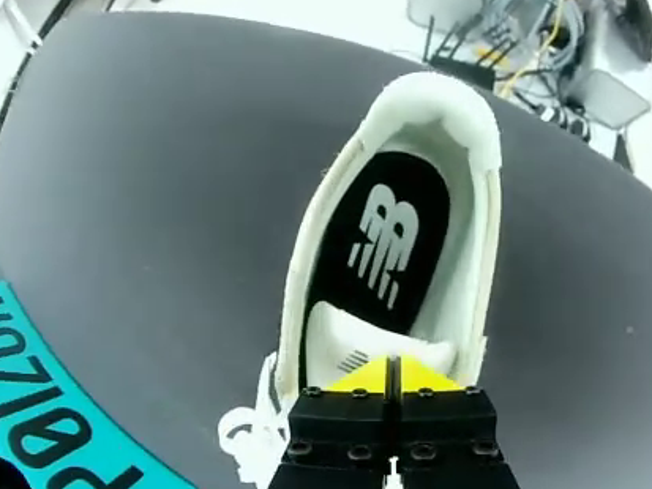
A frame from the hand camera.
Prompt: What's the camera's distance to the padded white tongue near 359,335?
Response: 12.1 cm

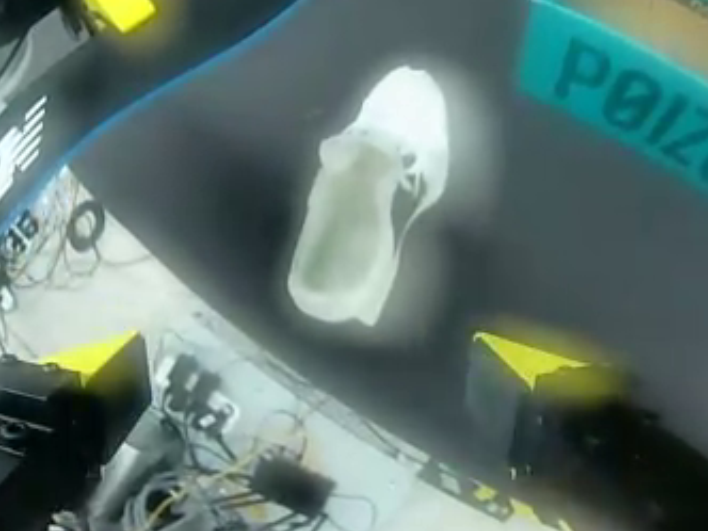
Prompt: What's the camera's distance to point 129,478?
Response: 96.9 cm

